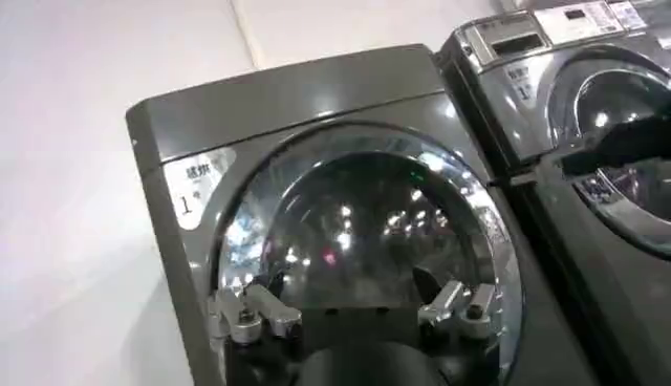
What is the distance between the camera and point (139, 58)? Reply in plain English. Roughly 1.41 m.
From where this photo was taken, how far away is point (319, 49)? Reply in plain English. About 1.57 m.
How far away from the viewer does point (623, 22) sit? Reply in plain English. I'd estimate 0.99 m.
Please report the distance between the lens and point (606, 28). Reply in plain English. Estimated at 0.96 m.
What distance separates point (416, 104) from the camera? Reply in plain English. 0.72 m or so.
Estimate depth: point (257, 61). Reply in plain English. It's 1.49 m away.
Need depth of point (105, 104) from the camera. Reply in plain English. Point (105, 104) sits about 1.33 m away.
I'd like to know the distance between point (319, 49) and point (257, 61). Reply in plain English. It's about 0.29 m.
